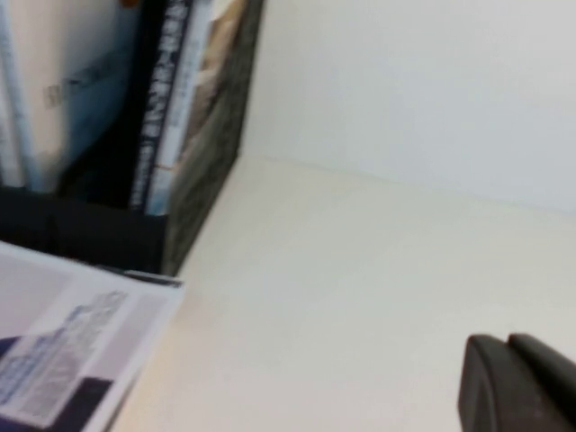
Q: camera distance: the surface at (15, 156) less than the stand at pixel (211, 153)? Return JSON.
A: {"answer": true}
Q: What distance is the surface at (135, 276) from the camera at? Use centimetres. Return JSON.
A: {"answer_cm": 39.8}
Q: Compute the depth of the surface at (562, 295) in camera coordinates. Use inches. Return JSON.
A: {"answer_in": 20.9}
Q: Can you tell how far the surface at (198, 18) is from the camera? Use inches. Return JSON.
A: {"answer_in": 13.3}
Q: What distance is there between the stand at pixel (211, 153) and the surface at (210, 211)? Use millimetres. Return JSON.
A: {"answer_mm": 80}
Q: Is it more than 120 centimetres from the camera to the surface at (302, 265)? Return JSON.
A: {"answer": false}
